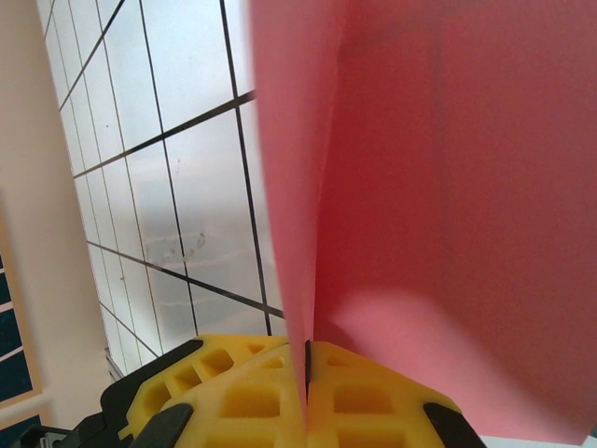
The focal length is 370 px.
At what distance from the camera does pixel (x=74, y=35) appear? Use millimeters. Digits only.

391

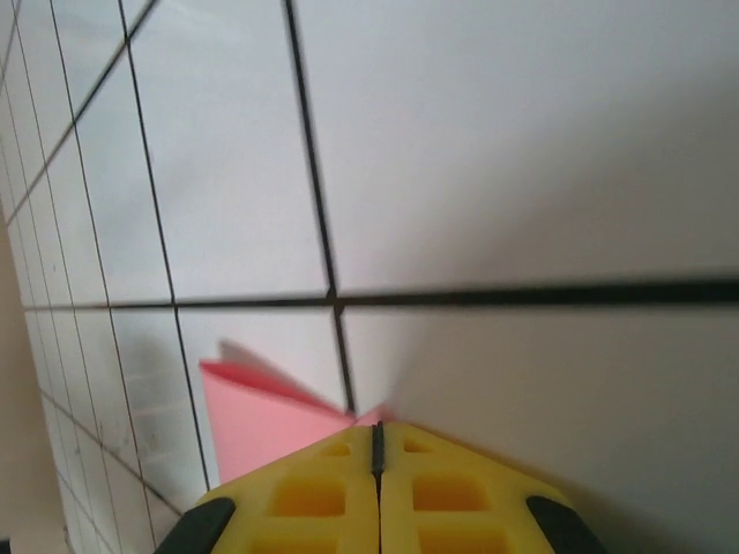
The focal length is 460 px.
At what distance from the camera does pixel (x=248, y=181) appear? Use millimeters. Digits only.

121

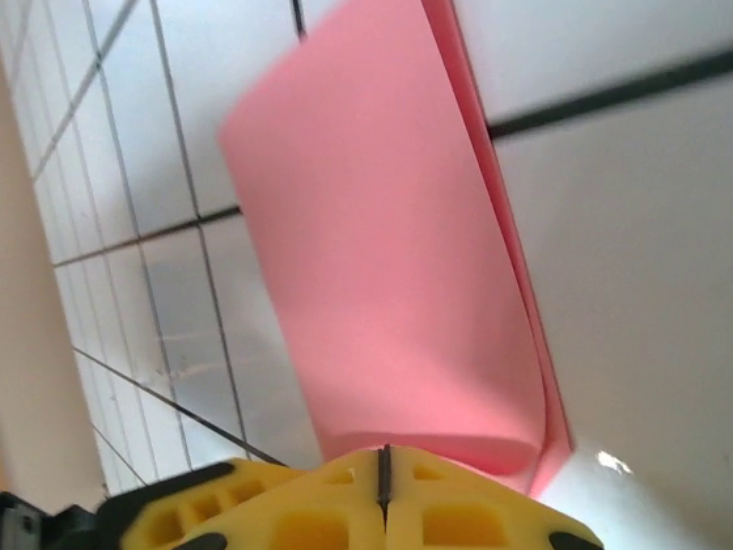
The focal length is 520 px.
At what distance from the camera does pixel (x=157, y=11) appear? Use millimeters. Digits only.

208

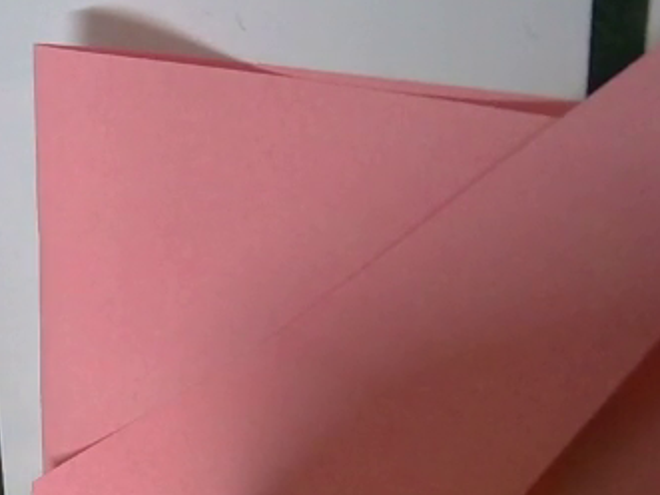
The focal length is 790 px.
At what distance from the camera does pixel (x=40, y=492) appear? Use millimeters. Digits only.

114

